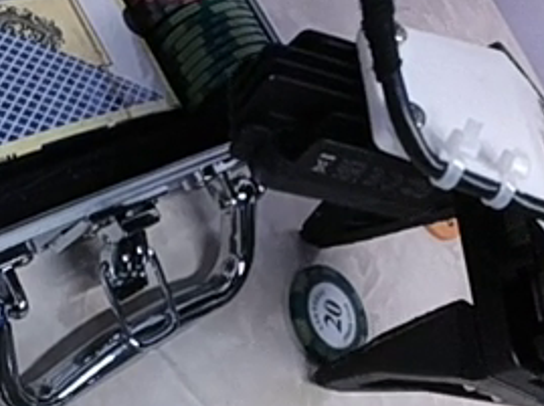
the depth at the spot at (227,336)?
229 mm

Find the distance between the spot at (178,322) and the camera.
202 mm

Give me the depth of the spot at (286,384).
239 mm

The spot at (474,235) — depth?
194 mm

